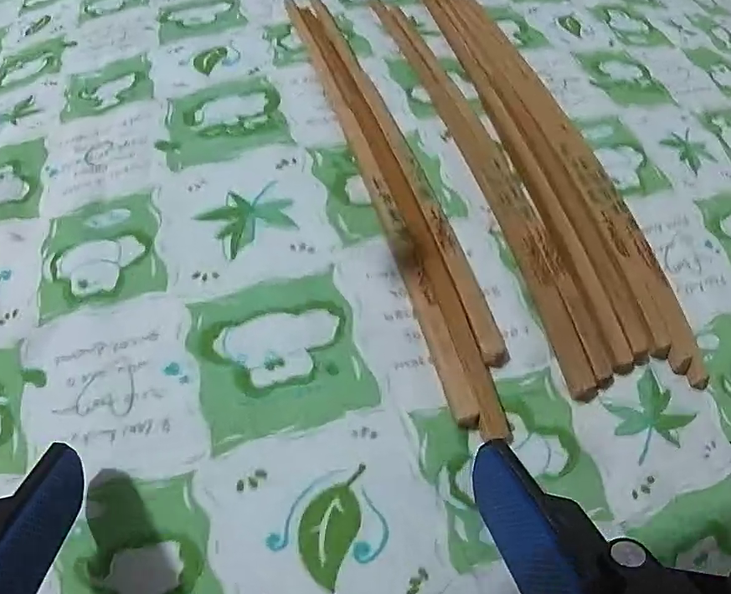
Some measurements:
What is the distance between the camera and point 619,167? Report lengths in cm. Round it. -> Around 18 cm
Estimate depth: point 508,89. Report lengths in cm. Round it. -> Around 19 cm
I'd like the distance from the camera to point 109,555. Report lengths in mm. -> Around 99 mm
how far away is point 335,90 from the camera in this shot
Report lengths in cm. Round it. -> Around 18 cm
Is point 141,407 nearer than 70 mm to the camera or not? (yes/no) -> No
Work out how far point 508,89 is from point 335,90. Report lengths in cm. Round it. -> Around 7 cm
